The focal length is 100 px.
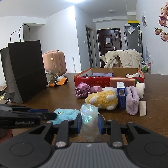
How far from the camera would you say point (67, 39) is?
2947 mm

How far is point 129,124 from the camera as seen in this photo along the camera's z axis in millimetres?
78

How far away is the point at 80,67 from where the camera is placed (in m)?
3.13

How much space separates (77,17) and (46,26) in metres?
1.31

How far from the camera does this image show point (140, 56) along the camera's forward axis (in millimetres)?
1047

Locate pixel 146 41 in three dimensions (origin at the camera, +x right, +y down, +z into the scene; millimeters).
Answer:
(1540, -1135, 1889)

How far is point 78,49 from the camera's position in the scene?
2.94 meters

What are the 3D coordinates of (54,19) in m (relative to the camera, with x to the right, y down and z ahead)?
(-1.115, -2.400, 2.861)

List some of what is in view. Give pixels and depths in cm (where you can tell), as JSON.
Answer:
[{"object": "purple satin bow", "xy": [85, 90], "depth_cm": 38.3}, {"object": "white wedge sponge", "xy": [142, 107], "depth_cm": 23.5}, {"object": "crinkled iridescent bag", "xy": [89, 116], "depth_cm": 12.9}, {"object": "blue carton", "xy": [121, 96], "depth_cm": 27.0}, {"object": "pink block", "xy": [121, 80]}, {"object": "folded purple towel", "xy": [102, 74]}]

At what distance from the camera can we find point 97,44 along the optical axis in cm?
456.5

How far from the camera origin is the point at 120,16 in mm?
3481

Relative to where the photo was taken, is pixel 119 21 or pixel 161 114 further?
pixel 119 21

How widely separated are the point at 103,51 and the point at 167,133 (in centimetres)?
497.6

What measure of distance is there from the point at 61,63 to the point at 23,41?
17.15 inches

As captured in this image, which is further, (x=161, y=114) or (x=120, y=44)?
(x=120, y=44)

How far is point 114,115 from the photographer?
0.26 metres

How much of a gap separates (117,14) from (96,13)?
95.8 cm

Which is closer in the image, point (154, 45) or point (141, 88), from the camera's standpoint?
point (141, 88)
